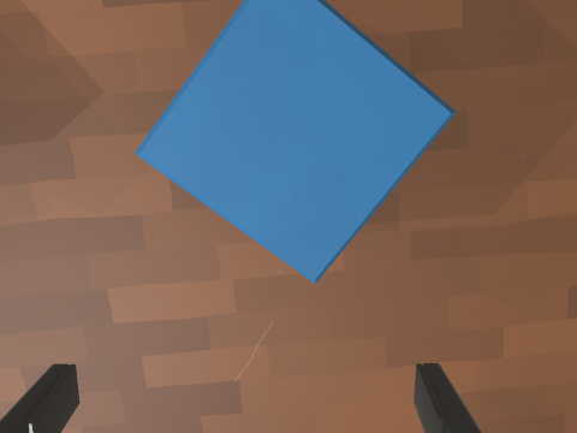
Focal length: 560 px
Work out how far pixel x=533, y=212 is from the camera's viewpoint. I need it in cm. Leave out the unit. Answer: 20.7
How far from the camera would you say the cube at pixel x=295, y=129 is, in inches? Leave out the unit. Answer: 5.5
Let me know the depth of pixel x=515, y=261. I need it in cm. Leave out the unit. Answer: 21.2
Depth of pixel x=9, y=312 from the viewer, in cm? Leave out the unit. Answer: 21.3
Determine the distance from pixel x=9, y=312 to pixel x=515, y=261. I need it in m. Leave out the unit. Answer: 0.192
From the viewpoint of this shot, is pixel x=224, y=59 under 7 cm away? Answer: nope
